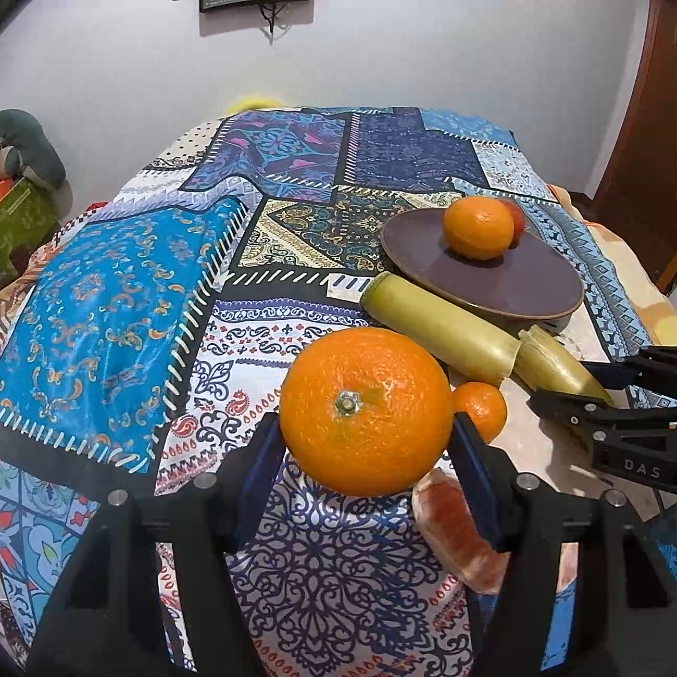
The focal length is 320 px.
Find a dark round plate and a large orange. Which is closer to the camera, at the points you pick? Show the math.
Dark round plate: at (530, 283), depth ~ 26.4 cm
Large orange: at (365, 398), depth ~ 9.5 cm
Compare the depths: 9.5 < 26.4
Answer: large orange
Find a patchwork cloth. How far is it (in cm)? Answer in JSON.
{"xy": [160, 330], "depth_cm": 19.7}
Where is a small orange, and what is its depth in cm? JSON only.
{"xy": [481, 400], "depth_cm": 16.4}
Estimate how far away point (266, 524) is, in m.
0.13
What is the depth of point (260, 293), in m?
0.23
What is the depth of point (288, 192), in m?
0.33
